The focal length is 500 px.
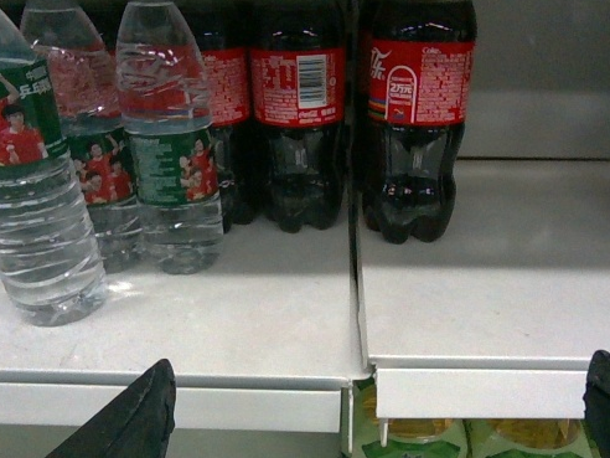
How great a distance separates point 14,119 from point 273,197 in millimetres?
211

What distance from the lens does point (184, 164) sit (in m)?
0.364

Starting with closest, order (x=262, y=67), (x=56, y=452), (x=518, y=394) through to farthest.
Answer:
(x=56, y=452), (x=518, y=394), (x=262, y=67)

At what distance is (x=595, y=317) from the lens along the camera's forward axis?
320mm

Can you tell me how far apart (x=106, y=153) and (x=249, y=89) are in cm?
12.7

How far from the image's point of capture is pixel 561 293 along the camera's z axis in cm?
34.5

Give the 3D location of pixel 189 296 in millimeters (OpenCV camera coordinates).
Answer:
(-86, 51, 372)

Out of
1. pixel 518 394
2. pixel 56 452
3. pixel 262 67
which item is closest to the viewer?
pixel 56 452

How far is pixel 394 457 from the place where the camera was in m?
0.389

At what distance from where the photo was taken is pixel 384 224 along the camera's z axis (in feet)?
1.348

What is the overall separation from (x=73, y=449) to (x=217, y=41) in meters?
0.360

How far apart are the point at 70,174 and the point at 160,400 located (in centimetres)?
26.9

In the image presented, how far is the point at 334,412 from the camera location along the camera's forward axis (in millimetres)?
301

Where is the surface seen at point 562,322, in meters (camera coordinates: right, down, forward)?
(0.171, 0.062, 0.315)

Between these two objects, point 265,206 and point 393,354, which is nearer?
point 393,354

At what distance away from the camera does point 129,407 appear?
8.2 centimetres

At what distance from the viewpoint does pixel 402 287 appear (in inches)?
14.09

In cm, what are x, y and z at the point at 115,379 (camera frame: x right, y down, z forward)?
(-11.7, 9.3, 30.5)

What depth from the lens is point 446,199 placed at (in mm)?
406

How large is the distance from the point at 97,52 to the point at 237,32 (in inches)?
4.17

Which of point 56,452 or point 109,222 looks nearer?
point 56,452

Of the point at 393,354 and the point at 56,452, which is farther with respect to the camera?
the point at 393,354

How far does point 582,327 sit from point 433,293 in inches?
3.90
